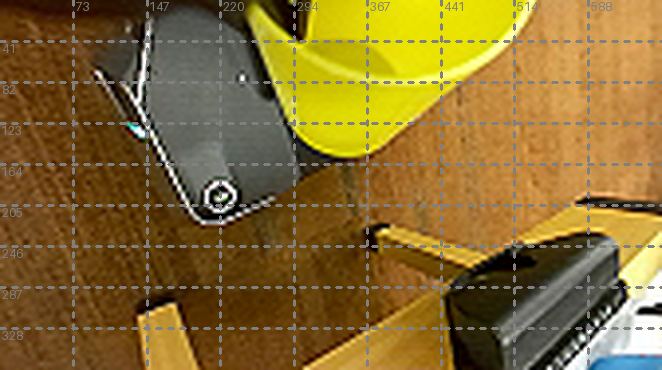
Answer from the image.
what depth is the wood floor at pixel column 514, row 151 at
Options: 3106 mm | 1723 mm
1723 mm

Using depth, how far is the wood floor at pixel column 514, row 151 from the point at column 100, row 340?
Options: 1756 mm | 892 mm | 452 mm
1756 mm

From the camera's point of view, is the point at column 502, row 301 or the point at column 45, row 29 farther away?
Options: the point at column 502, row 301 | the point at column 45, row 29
the point at column 45, row 29

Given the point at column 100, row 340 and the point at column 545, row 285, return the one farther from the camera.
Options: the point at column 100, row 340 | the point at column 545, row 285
the point at column 100, row 340

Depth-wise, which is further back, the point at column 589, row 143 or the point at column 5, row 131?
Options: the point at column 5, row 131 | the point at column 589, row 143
the point at column 589, row 143

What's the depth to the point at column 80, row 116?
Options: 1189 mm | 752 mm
752 mm

